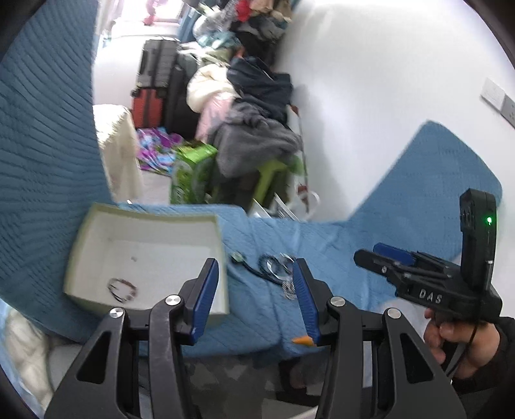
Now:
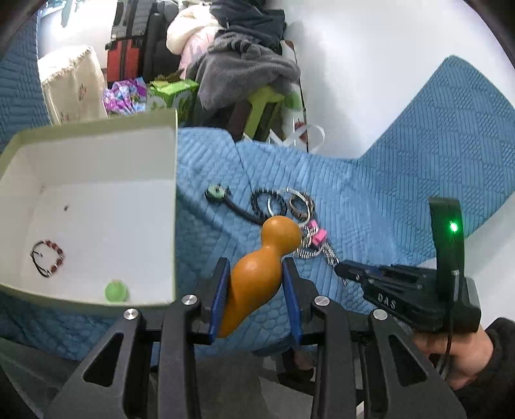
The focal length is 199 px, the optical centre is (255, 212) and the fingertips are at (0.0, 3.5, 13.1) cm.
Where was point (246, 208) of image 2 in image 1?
[255, 268]
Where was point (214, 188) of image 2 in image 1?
[235, 254]
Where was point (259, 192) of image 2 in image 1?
[263, 257]
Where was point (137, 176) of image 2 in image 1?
[186, 244]
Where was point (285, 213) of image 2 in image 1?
[280, 272]
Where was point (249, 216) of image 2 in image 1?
[257, 273]
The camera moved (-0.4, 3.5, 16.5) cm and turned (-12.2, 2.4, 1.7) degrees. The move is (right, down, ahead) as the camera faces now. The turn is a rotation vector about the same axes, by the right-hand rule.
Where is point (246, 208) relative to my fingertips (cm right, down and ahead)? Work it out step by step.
In image 1: (255, 268)
Lens distortion: too large to triangulate
Depth ≈ 27.2 cm
Right of the camera = (x - centre x) · depth / focal length = (246 - 255) · 27.2 / 199 = -1.2 cm
Down from the camera = (y - centre y) · depth / focal length = (208 - 212) · 27.2 / 199 = -0.5 cm
From the fingertips = (right, down, depth) - fingertips = (-1.2, -0.5, 27.2) - (0.0, 3.5, 13.1) = (-1.2, -4.0, 14.1) cm
Would the fingertips close on that exact spot? no
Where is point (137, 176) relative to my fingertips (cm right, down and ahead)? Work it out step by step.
In image 1: (186, 244)
Lens distortion: too large to triangulate
Depth ≈ 22.7 cm
Right of the camera ≈ -15.6 cm
Down from the camera ≈ -4.7 cm
From the fingertips = (right, down, depth) - fingertips = (-15.6, -4.7, 22.7) - (0.0, 3.5, 13.1) = (-15.6, -8.2, 9.6) cm
Would the fingertips close on that exact spot? no
